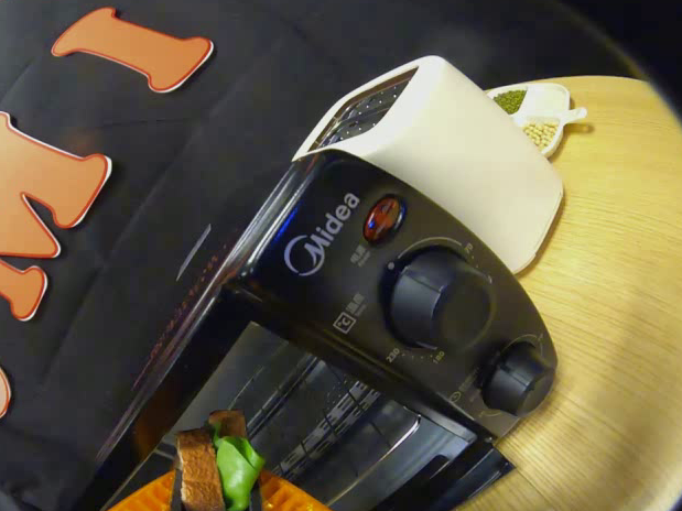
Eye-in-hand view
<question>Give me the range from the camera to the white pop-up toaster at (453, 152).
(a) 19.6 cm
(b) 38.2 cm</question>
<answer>(a)</answer>
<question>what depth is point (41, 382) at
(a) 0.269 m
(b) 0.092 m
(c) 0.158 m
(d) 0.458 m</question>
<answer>(d)</answer>
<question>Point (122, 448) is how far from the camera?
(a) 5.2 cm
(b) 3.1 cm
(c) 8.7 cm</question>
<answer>(c)</answer>
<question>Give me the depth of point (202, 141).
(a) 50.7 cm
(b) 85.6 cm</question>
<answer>(a)</answer>
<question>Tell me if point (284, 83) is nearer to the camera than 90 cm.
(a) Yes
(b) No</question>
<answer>(a)</answer>
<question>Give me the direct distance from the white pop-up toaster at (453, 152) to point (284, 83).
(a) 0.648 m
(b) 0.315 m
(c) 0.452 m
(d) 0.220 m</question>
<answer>(c)</answer>
